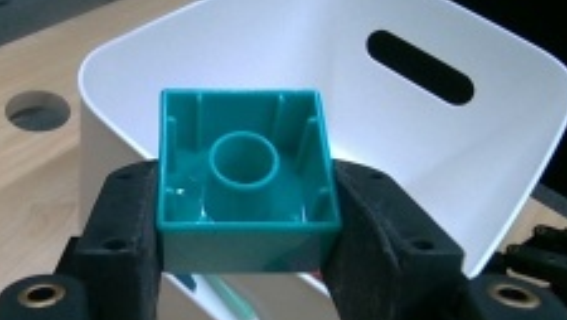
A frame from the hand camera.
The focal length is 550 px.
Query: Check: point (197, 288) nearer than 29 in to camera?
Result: yes
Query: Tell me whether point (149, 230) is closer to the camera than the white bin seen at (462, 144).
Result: yes
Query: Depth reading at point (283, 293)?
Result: 7.6 in
